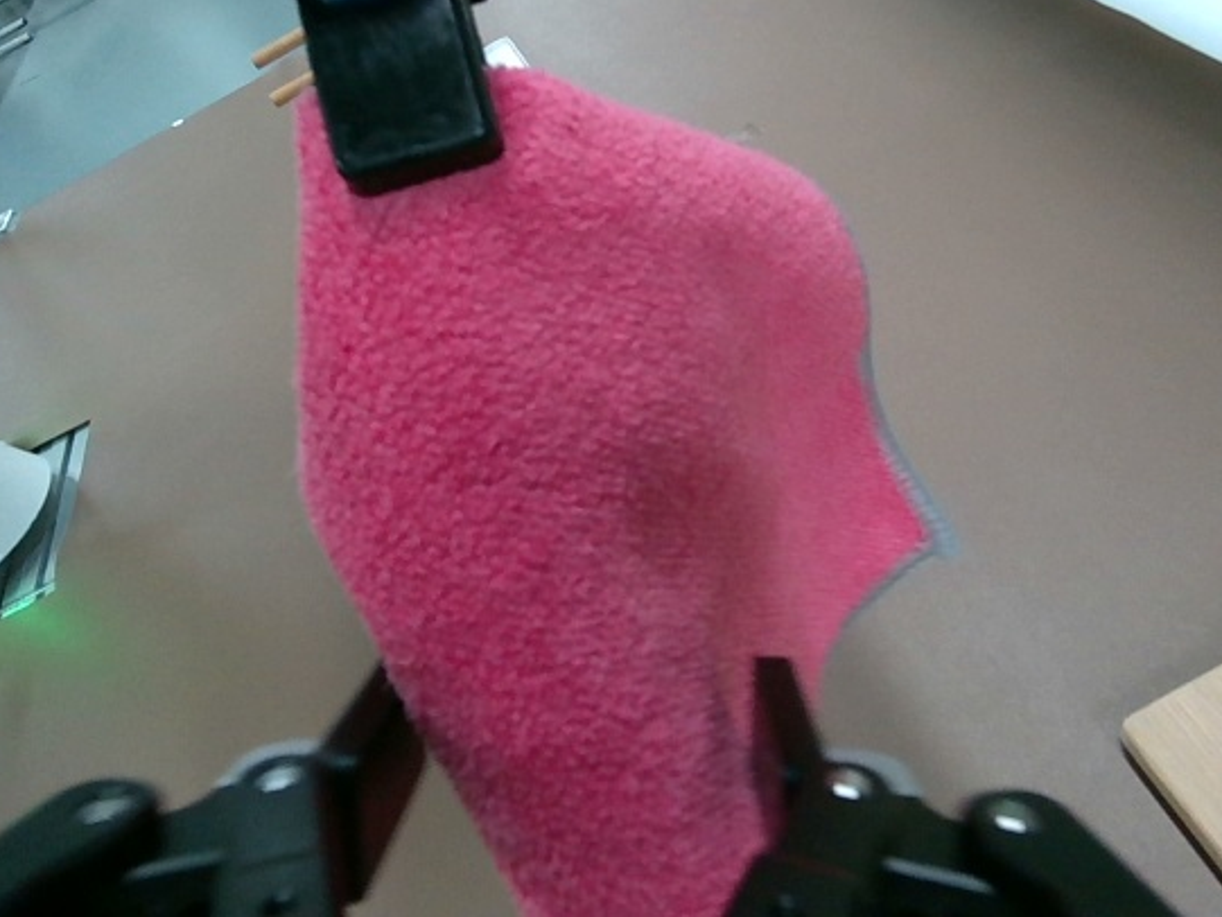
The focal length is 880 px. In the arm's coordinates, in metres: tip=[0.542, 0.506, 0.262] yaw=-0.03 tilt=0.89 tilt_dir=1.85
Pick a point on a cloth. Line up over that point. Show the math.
Cloth: pixel (577, 443)
Where the gripper would land: (591, 696)
Gap right in the image ≈ 0.022 m
Gap up in the image ≈ 0.015 m
Image right, in the arm's axes = (cos(yaw), sin(yaw)) = (cos(-0.03), sin(-0.03)) = (1.000, -0.030)
Image up, in the arm's axes = (-sin(yaw), cos(yaw)) = (0.030, 1.000)
Move = gap right × image right + gap up × image up = 0.022 × (1.000, -0.030) + 0.015 × (0.030, 1.000) = (0.022, 0.014) m
New position = tip + move = (0.542, 0.506) + (0.022, 0.014) = (0.564, 0.520) m
Distance to move = √(0.022² + 0.014²) = 0.026 m
Already lined up (within 0.02 m)? 0.026 ≥ 0.02, so no
